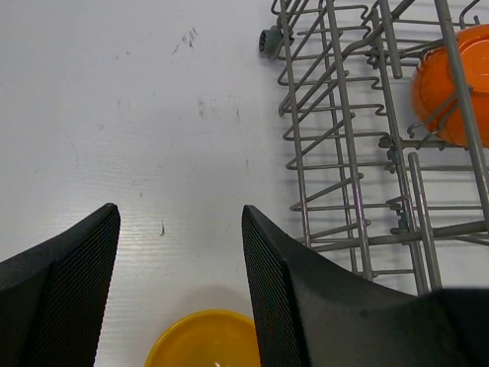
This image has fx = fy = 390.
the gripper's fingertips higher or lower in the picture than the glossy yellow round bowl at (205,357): higher
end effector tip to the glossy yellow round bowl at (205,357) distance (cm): 22.8
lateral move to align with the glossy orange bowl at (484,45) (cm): right by 25.2
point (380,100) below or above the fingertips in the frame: above
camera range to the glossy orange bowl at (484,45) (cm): 32.7
